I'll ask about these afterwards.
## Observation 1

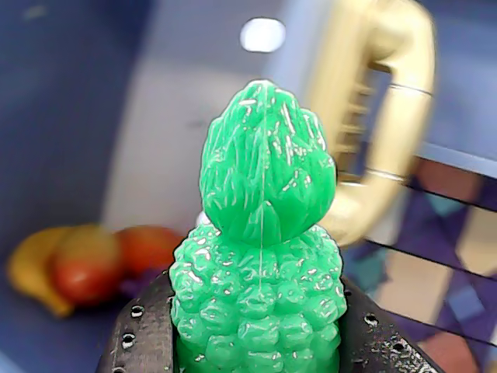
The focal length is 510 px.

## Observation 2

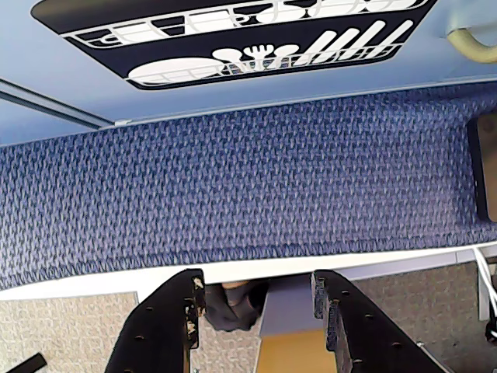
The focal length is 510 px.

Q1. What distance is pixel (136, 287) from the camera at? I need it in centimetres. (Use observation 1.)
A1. 39.5

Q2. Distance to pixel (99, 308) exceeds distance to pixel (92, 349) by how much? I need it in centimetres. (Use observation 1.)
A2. 5.6

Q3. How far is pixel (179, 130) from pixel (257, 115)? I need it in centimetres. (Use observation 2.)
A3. 5.0

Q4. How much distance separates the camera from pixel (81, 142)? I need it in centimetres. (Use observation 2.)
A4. 31.6

